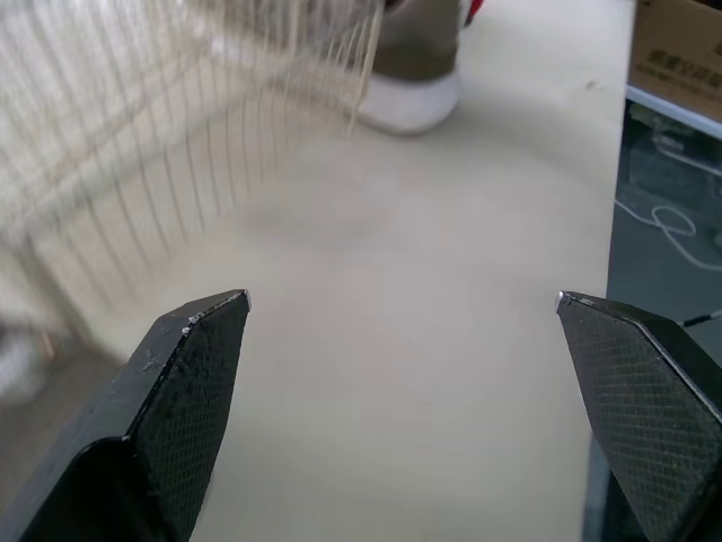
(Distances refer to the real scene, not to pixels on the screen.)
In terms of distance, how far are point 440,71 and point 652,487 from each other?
1.126 ft

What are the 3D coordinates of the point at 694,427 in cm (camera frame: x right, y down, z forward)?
(4.5, 2.1, 6.0)

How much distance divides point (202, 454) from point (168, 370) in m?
0.019

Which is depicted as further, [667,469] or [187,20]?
[187,20]

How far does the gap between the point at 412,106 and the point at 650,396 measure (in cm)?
33.3

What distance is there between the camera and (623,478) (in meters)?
0.077

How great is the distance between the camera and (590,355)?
0.089 meters

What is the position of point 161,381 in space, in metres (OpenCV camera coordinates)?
(-0.028, 0.015, 0.061)

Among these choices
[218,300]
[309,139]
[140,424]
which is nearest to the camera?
[140,424]

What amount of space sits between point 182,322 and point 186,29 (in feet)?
1.255

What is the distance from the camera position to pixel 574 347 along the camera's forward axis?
0.315 ft

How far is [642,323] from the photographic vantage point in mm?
74

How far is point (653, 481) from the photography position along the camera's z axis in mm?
69

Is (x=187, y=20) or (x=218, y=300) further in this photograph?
(x=187, y=20)

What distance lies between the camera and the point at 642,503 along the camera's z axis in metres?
0.071

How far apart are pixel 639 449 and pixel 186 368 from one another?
0.243 feet

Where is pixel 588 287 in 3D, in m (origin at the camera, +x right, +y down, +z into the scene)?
(0.157, 0.011, 0.314)

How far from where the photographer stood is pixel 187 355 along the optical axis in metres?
0.069

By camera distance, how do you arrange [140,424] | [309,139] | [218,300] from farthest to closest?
[309,139] > [218,300] > [140,424]

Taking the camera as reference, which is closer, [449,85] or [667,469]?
[667,469]

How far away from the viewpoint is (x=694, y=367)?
64 millimetres

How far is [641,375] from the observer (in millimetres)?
72
